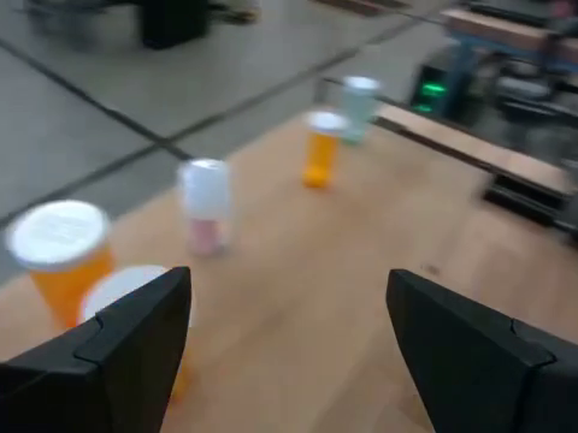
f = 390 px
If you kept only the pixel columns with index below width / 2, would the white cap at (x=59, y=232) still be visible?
yes
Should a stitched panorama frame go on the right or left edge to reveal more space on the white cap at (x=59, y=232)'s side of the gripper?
left
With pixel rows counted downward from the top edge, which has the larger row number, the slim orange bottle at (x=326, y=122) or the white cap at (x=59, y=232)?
the white cap
